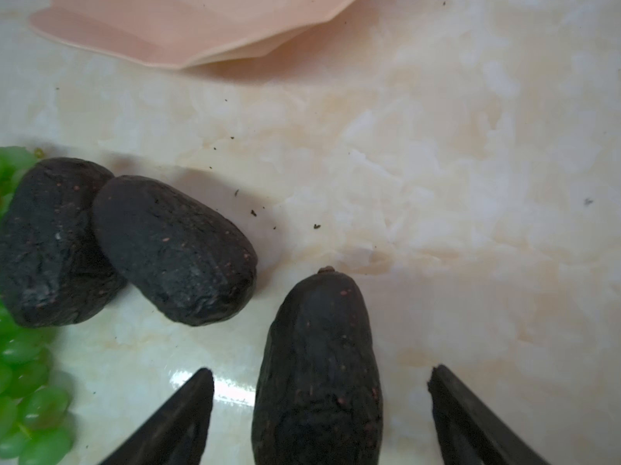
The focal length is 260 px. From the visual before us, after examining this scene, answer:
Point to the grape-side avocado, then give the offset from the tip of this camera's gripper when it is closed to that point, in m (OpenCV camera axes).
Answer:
(51, 241), offset (-0.127, -0.047, 0.036)

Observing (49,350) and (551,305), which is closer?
(551,305)

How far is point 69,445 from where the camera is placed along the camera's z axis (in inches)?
6.02

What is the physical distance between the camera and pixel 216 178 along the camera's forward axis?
0.561 ft

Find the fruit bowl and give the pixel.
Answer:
(191, 35)

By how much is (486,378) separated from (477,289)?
4.1 cm

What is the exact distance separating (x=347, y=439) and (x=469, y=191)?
130mm

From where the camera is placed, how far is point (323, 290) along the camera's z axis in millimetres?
109

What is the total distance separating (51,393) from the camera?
155 millimetres

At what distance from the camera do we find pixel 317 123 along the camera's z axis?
16.6cm

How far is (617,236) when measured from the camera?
12.9 cm

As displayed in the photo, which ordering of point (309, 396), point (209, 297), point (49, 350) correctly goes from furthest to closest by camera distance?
point (49, 350)
point (209, 297)
point (309, 396)

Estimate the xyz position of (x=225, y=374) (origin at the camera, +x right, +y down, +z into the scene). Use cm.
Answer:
(-4.7, 7.5, 14.9)

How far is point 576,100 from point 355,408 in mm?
195

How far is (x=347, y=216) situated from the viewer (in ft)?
0.50

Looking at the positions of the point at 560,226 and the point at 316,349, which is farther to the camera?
the point at 560,226

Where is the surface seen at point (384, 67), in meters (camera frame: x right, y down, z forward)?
(0.048, -0.099, 0.166)

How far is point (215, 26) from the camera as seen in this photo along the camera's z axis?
0.585 ft

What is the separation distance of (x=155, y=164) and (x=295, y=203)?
0.331ft
